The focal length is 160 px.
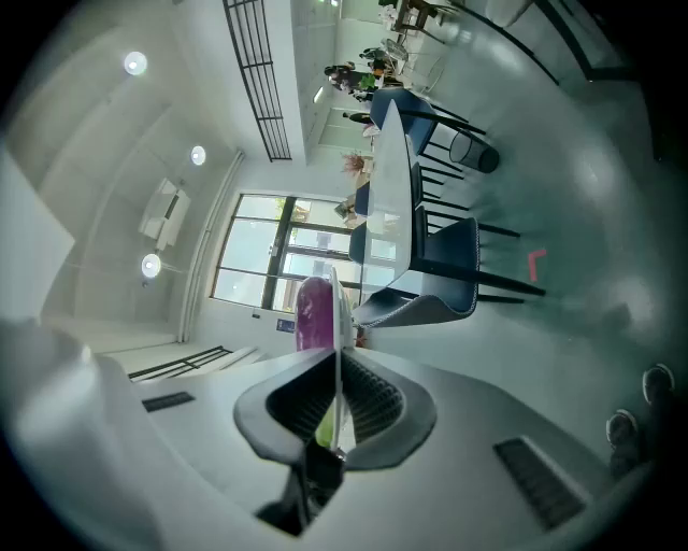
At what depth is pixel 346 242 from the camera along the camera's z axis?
181.04 inches

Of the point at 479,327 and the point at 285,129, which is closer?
the point at 479,327

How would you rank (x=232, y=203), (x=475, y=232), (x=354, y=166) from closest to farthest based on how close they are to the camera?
(x=475, y=232) → (x=354, y=166) → (x=232, y=203)

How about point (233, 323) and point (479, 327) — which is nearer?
point (479, 327)

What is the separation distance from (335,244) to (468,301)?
4.185 metres

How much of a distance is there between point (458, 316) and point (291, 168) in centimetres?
581.7

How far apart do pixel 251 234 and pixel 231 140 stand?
3.267m

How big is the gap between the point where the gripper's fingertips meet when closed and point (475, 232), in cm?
68.1

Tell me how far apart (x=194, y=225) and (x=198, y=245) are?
762mm

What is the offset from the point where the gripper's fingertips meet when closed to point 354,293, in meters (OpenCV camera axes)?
(0.338, 0.569, 4.179)

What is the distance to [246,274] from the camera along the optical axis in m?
4.204

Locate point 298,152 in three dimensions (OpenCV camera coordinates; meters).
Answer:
(-1.326, -3.594, 4.227)

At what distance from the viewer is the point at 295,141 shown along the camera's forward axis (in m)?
3.826

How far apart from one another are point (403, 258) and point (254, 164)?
6.422 meters

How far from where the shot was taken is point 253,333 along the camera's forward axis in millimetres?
3656

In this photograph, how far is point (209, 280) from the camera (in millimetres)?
3871

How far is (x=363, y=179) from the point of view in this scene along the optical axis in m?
3.915

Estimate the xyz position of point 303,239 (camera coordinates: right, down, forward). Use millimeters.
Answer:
(-1096, -879, 4545)

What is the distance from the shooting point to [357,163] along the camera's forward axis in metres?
1.166

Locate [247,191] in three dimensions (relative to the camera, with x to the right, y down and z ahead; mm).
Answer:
(-3061, -2573, 4546)

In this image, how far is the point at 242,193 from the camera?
15.223 feet

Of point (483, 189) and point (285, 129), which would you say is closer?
point (483, 189)

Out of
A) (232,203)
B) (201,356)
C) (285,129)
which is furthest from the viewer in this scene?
(232,203)

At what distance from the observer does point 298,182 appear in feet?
15.050

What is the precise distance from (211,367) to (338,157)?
646.5cm

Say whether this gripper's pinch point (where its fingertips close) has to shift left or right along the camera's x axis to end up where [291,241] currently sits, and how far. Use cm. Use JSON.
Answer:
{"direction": "left", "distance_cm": 143.0}

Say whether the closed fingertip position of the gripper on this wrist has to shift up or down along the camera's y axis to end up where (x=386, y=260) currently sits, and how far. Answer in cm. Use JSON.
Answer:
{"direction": "up", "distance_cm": 8.9}
